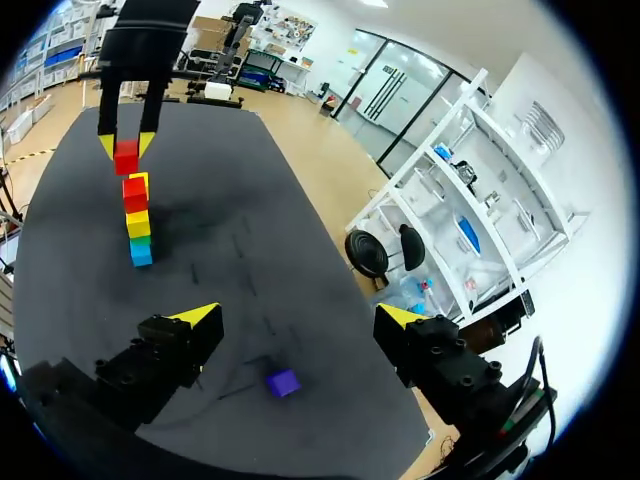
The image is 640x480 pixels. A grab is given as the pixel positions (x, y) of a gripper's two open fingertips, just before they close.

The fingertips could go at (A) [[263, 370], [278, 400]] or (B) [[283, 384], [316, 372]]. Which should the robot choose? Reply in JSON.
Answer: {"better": "A", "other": "finger_hits_object"}

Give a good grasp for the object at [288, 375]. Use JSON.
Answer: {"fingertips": [[261, 389], [296, 376]]}

